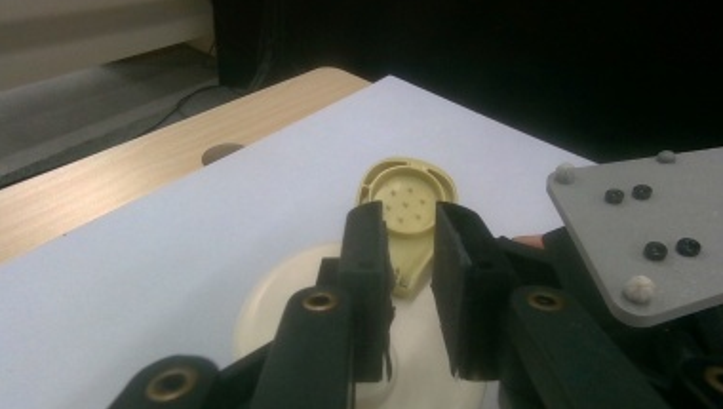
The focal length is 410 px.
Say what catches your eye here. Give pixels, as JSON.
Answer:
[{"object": "pale yellow flip lid", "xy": [408, 187]}]

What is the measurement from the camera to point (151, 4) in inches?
52.47

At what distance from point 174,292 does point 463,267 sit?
0.741 feet

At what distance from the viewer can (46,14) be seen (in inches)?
44.27

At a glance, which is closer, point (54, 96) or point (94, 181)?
point (94, 181)

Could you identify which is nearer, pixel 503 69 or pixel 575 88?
pixel 575 88

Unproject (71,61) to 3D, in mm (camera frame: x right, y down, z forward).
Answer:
(-852, -419, 1227)

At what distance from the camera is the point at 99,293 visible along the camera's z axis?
0.246 meters

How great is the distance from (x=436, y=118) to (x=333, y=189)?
0.180 m

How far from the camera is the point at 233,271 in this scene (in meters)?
0.272

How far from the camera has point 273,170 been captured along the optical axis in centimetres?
35.7

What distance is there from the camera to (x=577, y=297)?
108 millimetres

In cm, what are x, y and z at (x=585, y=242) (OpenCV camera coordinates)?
(5.4, 0.9, 9.8)

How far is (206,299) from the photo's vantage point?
0.830 ft

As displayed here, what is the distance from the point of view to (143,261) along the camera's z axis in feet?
0.879

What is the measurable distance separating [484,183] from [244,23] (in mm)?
1180

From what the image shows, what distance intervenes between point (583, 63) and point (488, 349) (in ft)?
2.003

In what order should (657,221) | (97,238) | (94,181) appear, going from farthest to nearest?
1. (94,181)
2. (97,238)
3. (657,221)
